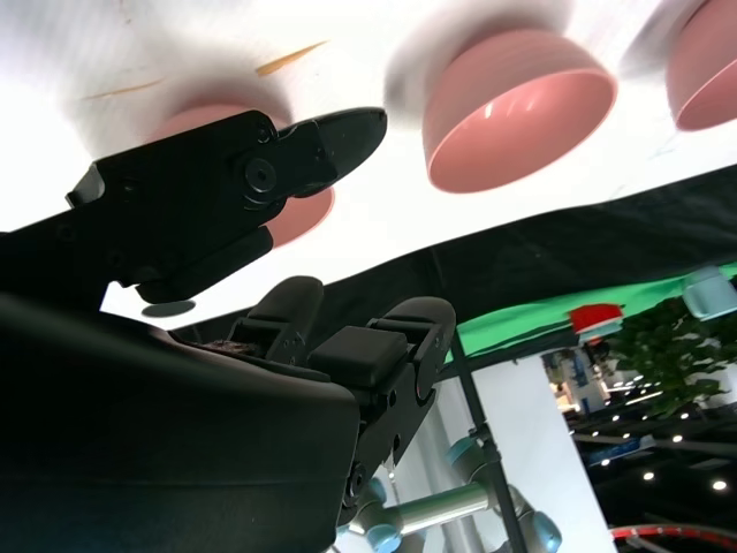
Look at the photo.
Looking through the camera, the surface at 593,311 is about 90.7 cm away.
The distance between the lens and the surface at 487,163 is 34.2 cm.
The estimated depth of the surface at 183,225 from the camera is 8.0 cm.
